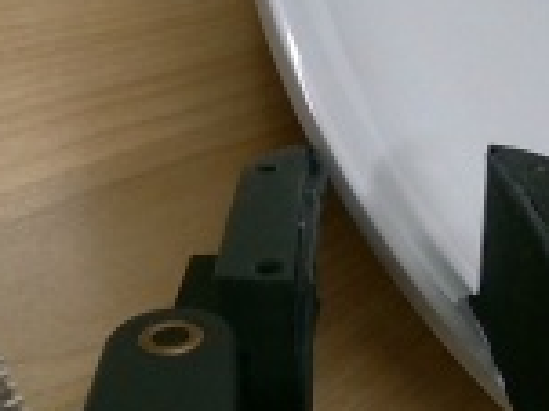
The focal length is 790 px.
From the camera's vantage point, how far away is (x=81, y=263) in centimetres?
12.1

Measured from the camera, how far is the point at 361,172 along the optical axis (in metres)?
0.102

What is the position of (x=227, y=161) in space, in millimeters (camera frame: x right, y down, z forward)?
(-8, -8, 144)

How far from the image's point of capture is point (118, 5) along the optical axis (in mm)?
147

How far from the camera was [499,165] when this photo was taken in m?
0.093

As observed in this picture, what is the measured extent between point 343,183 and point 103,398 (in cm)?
4.6

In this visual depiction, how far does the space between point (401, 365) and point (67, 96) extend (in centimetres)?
7.6

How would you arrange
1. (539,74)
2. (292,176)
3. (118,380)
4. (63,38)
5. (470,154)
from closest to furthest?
(118,380) → (292,176) → (63,38) → (470,154) → (539,74)

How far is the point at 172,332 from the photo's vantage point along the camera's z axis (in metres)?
0.073

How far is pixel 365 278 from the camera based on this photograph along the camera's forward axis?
15.0 centimetres

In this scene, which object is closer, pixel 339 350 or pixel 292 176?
pixel 292 176

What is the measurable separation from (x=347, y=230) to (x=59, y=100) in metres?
0.057

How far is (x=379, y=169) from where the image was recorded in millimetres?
107

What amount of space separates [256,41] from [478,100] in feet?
0.161

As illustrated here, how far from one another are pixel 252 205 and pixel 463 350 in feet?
0.115

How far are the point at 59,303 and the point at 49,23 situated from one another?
50 millimetres

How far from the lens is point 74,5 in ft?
0.466

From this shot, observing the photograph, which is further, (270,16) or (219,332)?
(270,16)

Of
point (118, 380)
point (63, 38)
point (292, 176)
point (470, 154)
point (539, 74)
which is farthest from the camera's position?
point (539, 74)

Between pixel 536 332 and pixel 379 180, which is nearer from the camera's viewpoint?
pixel 536 332

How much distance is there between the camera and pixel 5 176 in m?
0.121

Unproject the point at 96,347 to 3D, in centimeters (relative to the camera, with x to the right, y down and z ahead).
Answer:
(-2.5, 2.0, 11.7)

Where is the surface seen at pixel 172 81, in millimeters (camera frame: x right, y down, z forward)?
(-18, -23, 145)
